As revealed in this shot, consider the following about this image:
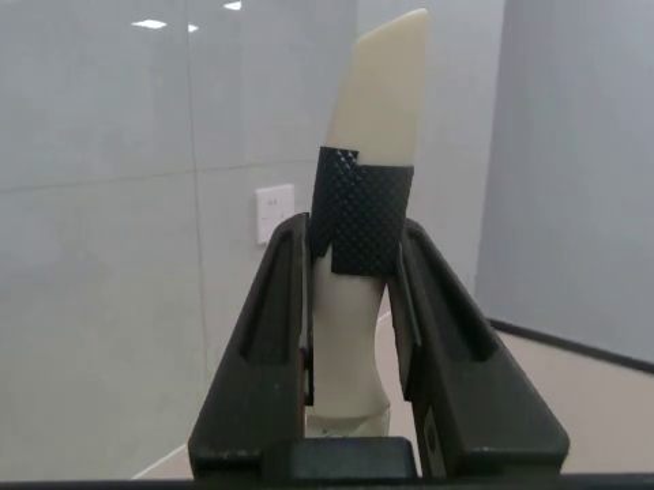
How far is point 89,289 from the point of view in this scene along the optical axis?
45.3 cm

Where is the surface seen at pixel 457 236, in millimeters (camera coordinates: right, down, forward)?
(373, -26, 1292)

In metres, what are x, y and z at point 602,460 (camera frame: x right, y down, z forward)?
(0.402, 0.316, 0.648)

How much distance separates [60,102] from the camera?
392mm

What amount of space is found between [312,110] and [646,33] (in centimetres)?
151.3

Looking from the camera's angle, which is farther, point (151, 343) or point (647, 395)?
point (647, 395)

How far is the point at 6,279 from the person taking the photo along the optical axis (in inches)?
15.26

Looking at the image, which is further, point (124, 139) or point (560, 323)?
point (560, 323)

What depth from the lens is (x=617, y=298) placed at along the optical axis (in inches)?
69.51

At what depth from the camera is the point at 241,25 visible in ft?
1.724

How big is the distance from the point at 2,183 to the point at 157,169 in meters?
0.152

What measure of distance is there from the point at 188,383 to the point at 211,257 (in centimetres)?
17.5

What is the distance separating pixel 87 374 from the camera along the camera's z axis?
1.542 feet

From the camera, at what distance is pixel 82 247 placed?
0.439 meters

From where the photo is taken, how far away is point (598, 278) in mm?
1777

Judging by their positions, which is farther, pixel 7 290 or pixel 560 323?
pixel 560 323

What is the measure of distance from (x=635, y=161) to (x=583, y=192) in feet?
0.637
